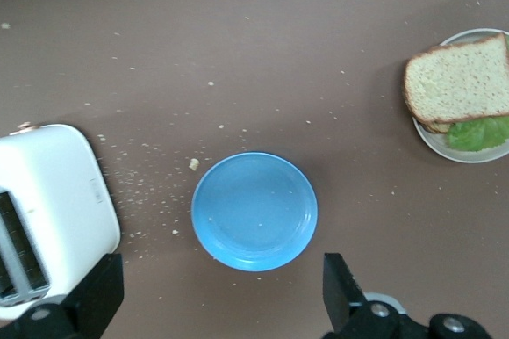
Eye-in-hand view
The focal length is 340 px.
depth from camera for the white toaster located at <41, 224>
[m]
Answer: 0.398 metres from the camera.
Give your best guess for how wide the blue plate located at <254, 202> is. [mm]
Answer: roughly 196 millimetres
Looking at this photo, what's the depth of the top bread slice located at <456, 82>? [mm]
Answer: 468 millimetres or so.
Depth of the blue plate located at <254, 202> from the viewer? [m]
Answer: Estimated at 0.549 metres.
